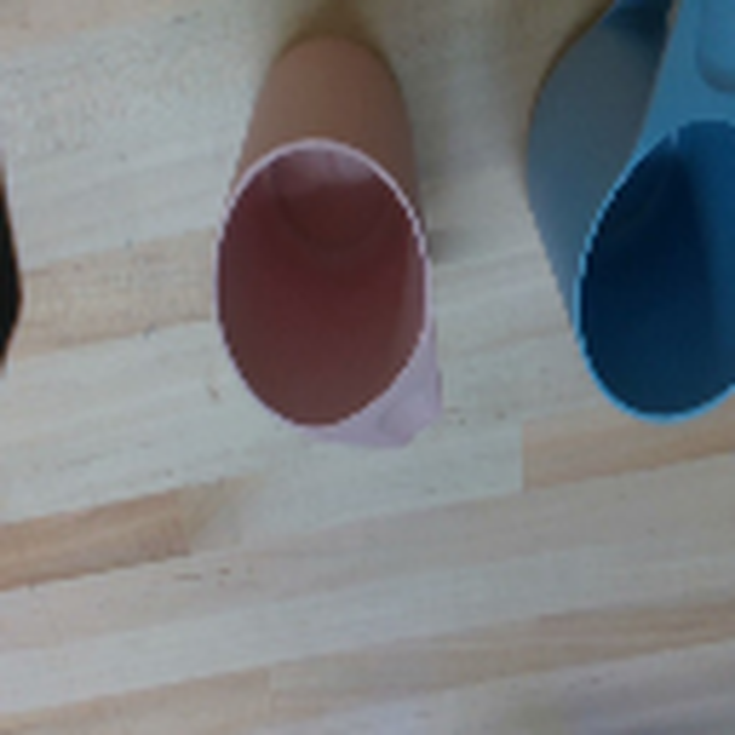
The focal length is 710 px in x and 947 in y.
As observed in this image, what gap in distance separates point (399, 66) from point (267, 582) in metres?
0.232

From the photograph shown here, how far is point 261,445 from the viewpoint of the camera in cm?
37.7

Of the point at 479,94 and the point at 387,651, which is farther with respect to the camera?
the point at 387,651

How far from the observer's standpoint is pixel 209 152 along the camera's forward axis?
12.44 inches

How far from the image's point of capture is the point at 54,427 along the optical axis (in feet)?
1.215

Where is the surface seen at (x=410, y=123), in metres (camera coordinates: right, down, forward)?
(0.018, -0.080, 0.311)

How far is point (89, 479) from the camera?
38.3 centimetres

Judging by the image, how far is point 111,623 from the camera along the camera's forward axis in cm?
42.5

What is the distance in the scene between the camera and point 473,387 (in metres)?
0.363

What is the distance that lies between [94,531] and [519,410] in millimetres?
238

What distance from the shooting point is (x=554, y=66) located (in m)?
0.303

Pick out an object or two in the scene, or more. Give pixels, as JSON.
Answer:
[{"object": "blue cup", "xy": [657, 244]}]

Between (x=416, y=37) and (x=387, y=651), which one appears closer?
(x=416, y=37)

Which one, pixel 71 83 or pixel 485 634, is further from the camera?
pixel 485 634

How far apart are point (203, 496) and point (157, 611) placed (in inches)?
2.86

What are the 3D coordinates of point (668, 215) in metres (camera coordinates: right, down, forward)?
(0.128, -0.048, 0.305)

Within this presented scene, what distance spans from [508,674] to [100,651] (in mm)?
251

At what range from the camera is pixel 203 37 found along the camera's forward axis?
299 millimetres
